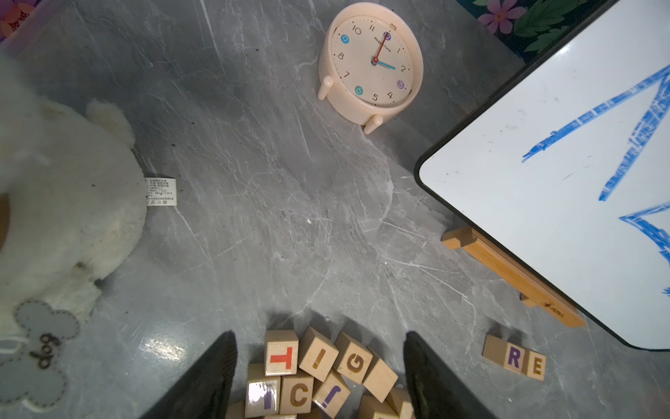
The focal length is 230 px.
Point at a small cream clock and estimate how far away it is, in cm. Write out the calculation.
Pixel: (371, 61)
Endpoints: (335, 109), (402, 20)
Size in the image = √((402 − 335)² + (109 − 20)²) = 111 px
Physical size ≈ 12.8 cm
Distance from the camera = focal length × physical size ÷ size in the image = 230 × 12.8 ÷ 111 = 26.5 cm
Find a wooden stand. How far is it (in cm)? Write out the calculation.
Pixel: (464, 237)
Endpoints: (451, 231), (585, 320)
Size in the image = √((585 − 451)² + (320 − 231)²) = 161 px
Physical size ≈ 19.0 cm
Distance from the camera = focal length × physical size ÷ size in the image = 230 × 19.0 ÷ 161 = 27.1 cm
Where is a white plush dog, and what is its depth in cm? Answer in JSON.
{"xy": [73, 185], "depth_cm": 13.5}
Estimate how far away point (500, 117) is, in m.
0.18
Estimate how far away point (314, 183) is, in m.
0.27
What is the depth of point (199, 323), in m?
0.23
